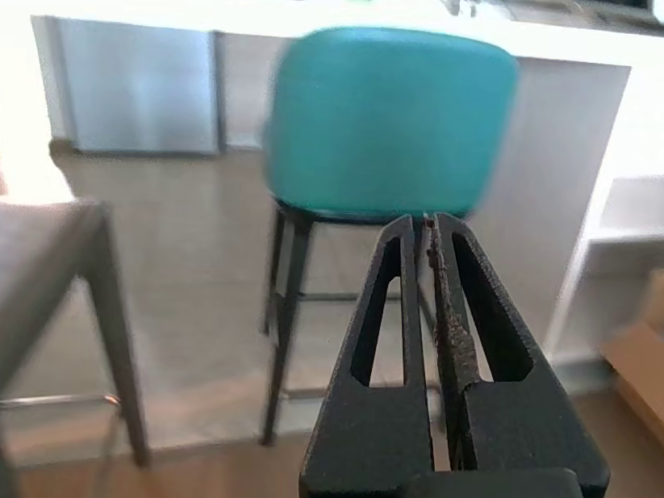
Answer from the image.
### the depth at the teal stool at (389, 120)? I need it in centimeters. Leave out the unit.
75.4

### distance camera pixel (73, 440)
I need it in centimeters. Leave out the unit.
111.2

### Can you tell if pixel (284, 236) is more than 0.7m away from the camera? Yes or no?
yes

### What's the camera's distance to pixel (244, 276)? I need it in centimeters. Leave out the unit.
167.0

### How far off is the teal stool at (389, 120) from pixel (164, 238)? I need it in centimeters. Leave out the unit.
128.6

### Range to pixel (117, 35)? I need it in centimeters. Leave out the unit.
222.4

